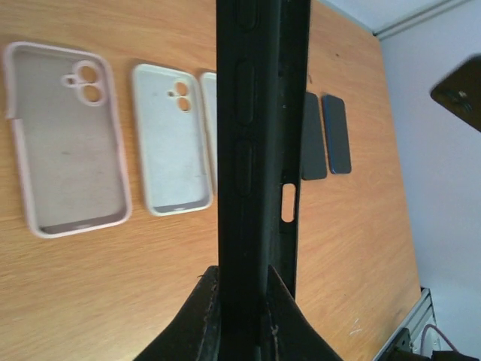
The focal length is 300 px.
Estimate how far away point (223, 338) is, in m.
0.072
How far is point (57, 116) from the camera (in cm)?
23.6
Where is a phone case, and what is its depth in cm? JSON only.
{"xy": [61, 101], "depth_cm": 23.9}
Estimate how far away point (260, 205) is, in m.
0.061
